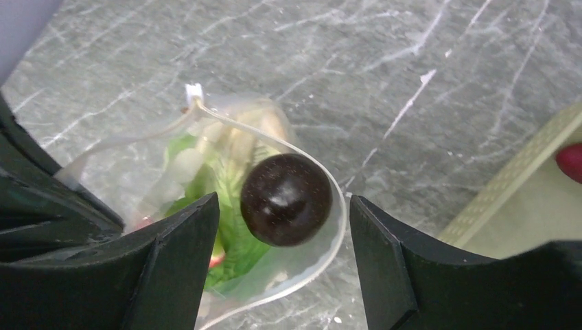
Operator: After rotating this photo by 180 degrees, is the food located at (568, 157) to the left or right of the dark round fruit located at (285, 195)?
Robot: left
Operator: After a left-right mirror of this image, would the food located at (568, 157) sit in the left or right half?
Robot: left
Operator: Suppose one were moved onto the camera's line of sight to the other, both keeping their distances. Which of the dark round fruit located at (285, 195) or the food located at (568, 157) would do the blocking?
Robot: the dark round fruit
